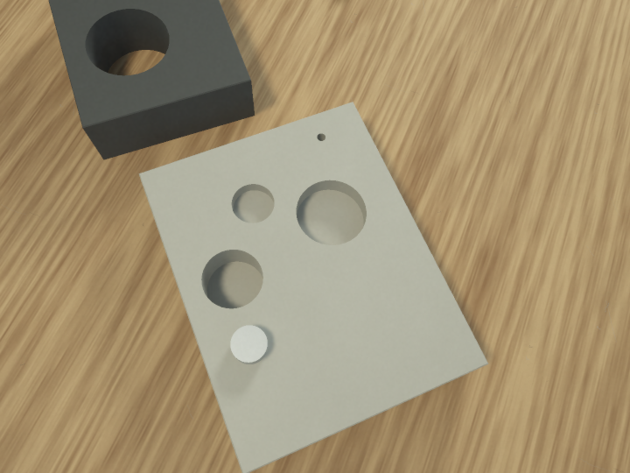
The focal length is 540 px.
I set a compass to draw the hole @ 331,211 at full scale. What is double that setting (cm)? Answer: Around 3 centimeters
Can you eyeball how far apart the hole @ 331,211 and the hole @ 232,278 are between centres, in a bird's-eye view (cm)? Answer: Around 6 centimeters
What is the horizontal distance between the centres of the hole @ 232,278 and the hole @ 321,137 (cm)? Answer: Around 9 centimeters
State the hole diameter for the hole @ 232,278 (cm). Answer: Around 3 centimeters
